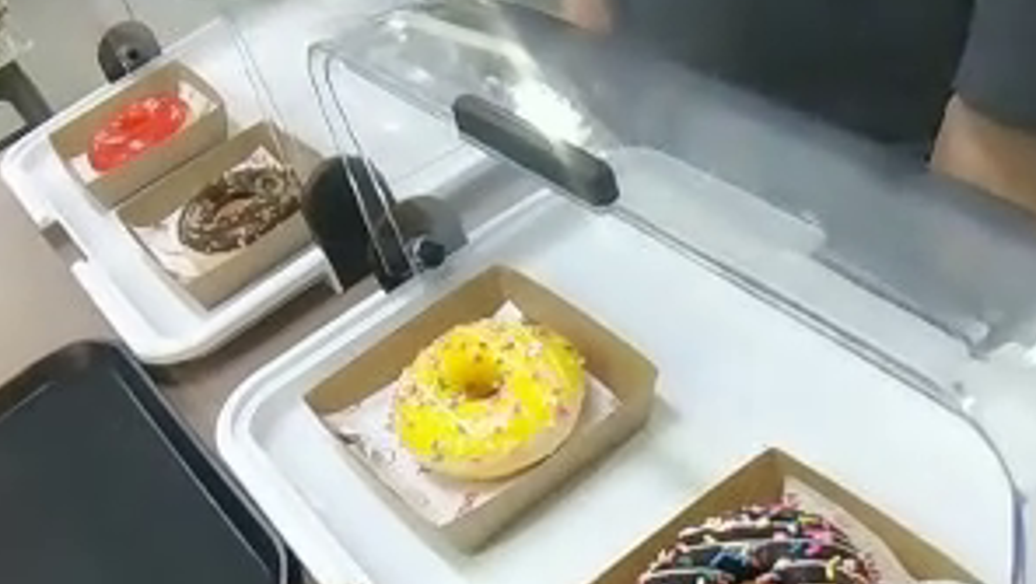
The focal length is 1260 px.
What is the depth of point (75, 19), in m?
3.669
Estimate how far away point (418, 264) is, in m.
0.673
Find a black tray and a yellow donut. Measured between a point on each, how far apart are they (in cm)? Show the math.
Black tray: pixel (57, 582), depth ≈ 63.3 cm
Yellow donut: pixel (495, 393), depth ≈ 61.0 cm
Offset in the image plane ≈ 26.0 cm
Depth offset = 63.3 - 61.0 = 2.3 cm
Distance = √(offset in the image plane² + depth offset²) = √(26.0² + 2.3²) = 26.1 cm
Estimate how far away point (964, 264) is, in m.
0.344
